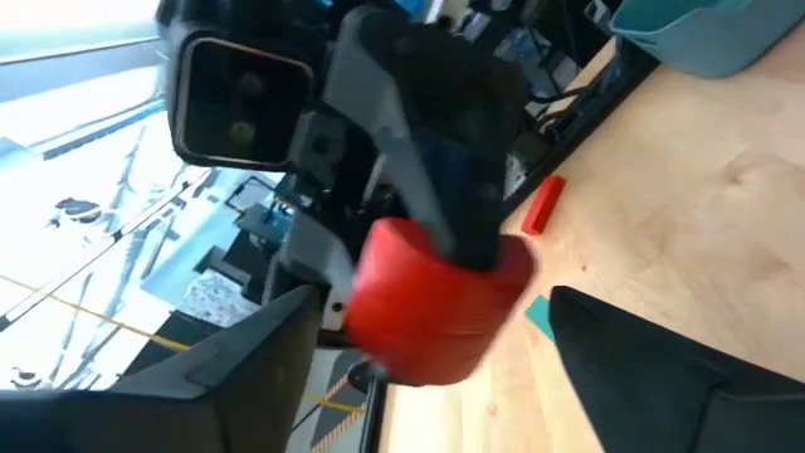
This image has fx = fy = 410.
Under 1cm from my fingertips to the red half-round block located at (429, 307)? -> Nope.
